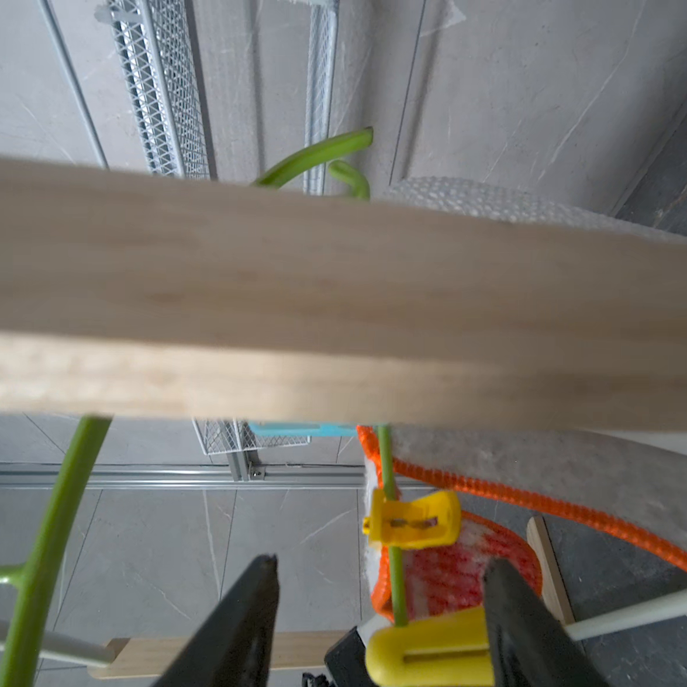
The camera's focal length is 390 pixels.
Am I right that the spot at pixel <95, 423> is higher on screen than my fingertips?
Yes.
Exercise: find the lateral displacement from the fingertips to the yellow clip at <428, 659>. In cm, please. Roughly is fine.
Right 1 cm.
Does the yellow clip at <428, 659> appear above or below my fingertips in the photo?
Below.
